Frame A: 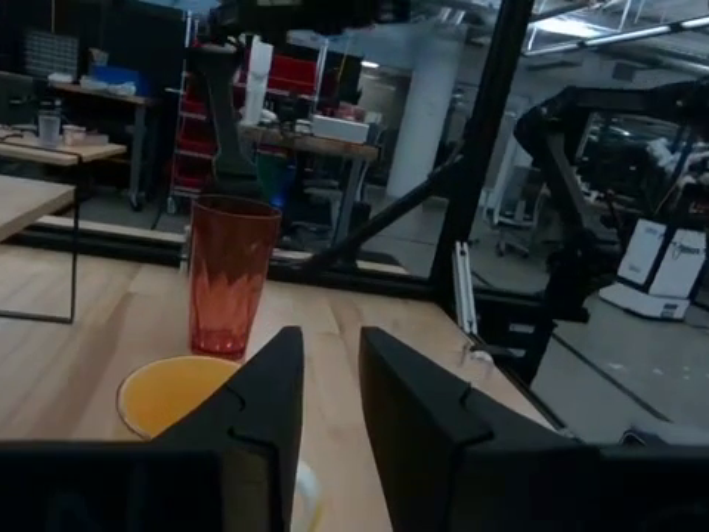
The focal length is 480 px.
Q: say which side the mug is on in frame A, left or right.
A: left
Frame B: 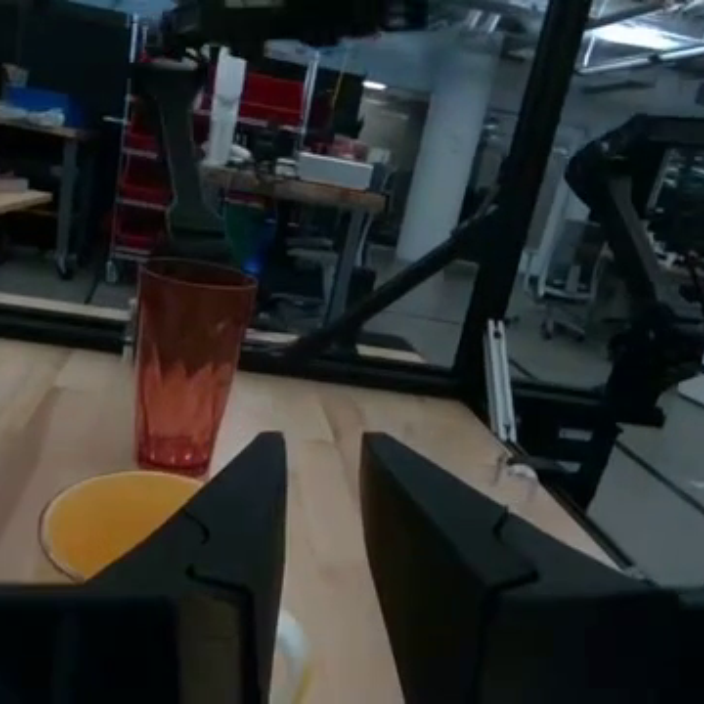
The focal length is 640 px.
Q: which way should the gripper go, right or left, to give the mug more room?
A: right
